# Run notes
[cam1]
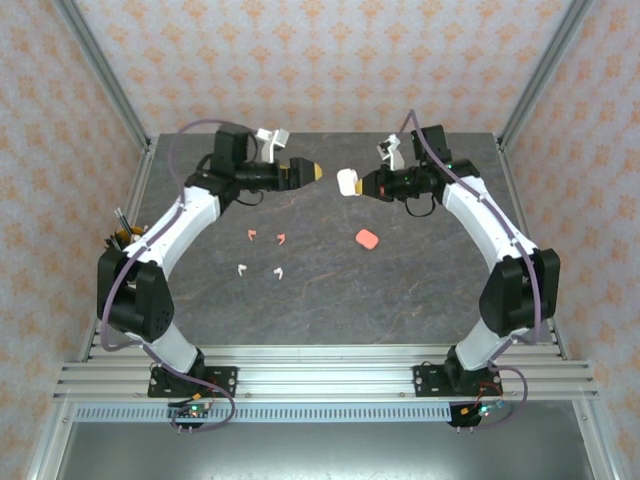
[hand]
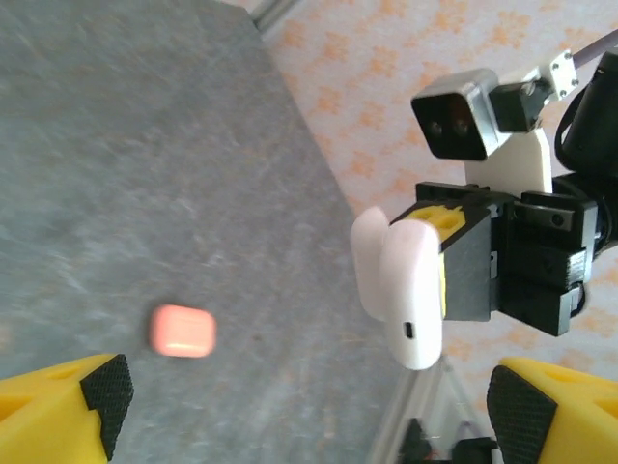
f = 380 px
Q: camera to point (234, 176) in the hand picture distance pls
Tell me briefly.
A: It's about 0.499 metres away.
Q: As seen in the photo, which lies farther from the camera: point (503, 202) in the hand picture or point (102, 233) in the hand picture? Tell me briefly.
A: That would be point (102, 233) in the hand picture.
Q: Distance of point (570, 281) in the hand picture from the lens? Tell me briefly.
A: The depth is 0.181 metres.
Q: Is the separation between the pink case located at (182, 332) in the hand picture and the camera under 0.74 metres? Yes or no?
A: Yes
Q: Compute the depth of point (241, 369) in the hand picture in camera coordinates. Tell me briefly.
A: Point (241, 369) in the hand picture sits about 0.400 metres away.
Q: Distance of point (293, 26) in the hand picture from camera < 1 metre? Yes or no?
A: Yes
